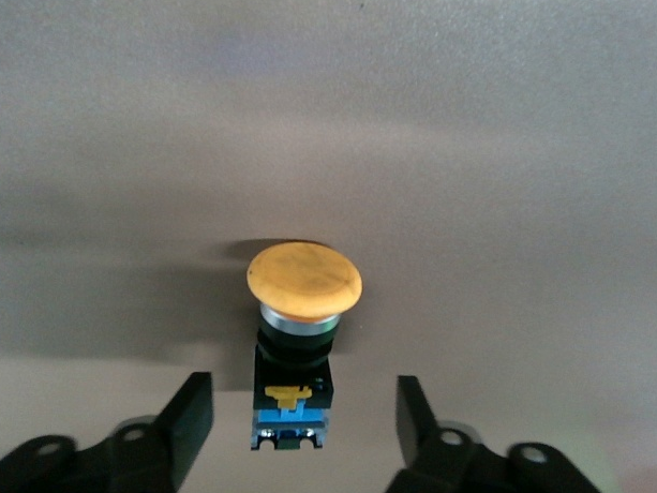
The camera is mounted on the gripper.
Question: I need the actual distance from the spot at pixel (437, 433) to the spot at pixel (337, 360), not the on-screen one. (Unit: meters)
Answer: 0.077 m

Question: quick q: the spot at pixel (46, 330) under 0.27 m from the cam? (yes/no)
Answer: yes

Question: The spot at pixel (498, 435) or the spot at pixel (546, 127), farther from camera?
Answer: the spot at pixel (498, 435)

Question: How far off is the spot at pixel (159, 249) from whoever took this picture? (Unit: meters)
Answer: 0.148 m

